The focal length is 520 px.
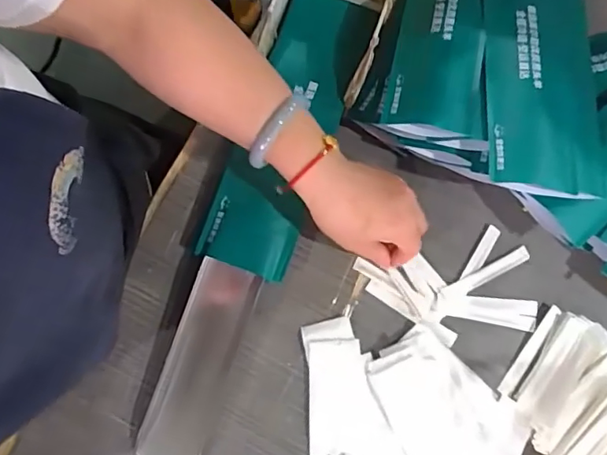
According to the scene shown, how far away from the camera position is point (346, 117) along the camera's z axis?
0.49 m

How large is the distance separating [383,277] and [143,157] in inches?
10.05

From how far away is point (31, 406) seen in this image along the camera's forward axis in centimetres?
33.7

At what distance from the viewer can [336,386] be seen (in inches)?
18.18

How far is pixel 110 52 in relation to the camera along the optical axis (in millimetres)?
370

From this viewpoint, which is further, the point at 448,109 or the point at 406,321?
the point at 406,321

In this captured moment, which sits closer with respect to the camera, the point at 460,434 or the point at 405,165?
the point at 460,434

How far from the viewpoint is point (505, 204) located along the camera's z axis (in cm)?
49.2

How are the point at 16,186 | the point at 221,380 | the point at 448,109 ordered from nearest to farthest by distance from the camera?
the point at 16,186
the point at 448,109
the point at 221,380

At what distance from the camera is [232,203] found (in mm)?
463

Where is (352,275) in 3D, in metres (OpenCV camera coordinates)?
(0.045, 0.043, 0.480)

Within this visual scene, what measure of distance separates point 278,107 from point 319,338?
0.20 meters

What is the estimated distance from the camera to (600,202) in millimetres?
442

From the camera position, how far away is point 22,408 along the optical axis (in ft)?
1.08

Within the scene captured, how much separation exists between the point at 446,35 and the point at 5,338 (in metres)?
0.41

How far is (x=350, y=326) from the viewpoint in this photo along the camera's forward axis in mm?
471

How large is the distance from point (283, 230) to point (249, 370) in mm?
126

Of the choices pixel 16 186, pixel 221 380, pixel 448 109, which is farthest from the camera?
pixel 221 380

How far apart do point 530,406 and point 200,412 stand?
28.2 centimetres

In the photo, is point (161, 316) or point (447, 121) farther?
point (161, 316)

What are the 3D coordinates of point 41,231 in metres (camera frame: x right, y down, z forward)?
(-0.141, 0.002, 0.289)

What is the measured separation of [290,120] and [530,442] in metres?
0.34

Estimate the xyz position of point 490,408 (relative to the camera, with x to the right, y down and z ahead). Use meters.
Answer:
(0.162, 0.156, 0.456)
